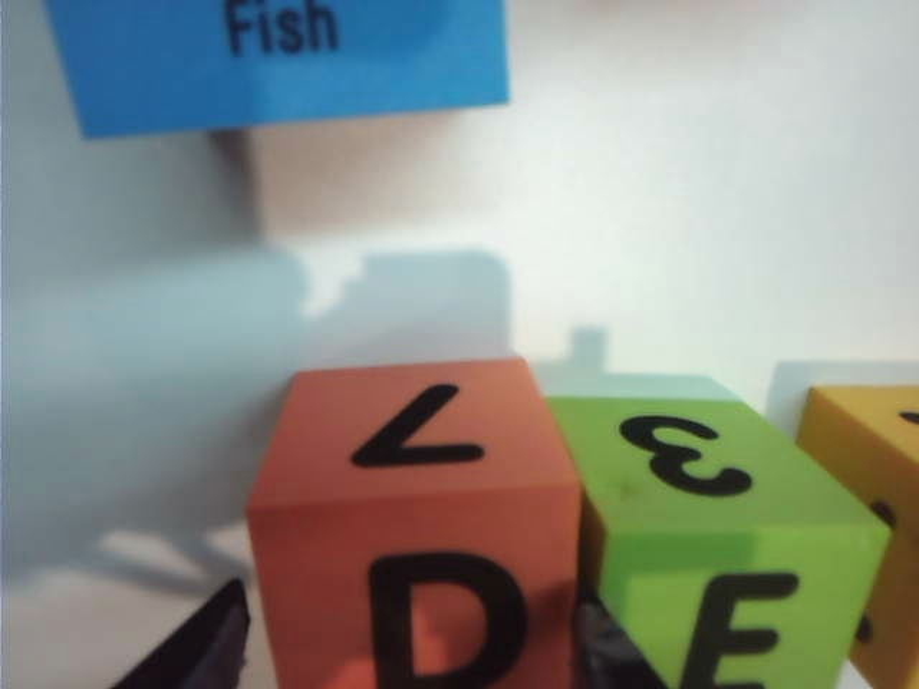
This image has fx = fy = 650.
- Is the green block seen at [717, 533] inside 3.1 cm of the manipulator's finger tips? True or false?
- false
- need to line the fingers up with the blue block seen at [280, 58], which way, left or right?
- left
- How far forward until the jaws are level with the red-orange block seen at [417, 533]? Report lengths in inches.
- 0.3 in
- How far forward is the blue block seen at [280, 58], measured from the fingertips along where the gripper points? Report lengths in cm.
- 1.6 cm
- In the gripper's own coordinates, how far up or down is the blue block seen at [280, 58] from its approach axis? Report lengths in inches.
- 2.8 in up
